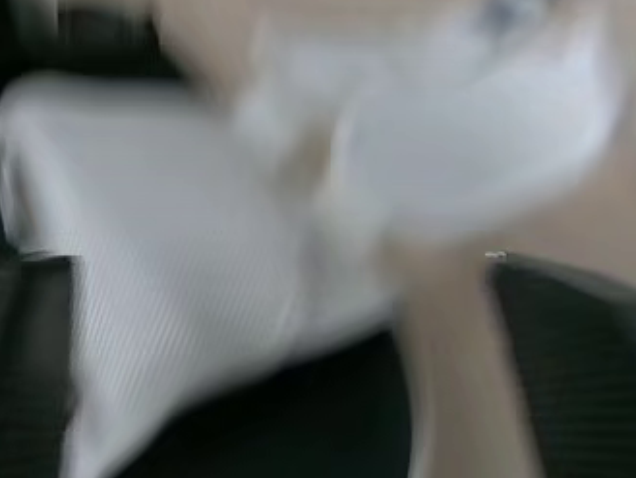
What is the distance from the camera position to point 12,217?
0.606ft

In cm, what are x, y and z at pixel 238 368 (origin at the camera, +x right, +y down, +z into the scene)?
(-1.8, 2.8, 16.8)

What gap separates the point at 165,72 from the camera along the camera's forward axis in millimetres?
234

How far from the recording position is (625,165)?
265 millimetres

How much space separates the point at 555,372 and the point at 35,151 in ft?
0.45

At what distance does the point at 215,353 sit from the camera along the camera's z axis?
0.532ft

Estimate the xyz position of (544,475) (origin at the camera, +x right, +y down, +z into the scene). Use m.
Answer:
(0.026, 0.027, 0.095)

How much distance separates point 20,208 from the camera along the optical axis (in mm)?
182

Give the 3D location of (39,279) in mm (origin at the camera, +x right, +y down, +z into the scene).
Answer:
(-30, 4, 80)

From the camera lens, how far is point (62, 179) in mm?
174

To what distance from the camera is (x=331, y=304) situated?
180 millimetres

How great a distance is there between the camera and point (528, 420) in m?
0.10

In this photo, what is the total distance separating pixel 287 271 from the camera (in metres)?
0.17

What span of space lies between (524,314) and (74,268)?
5.7 cm
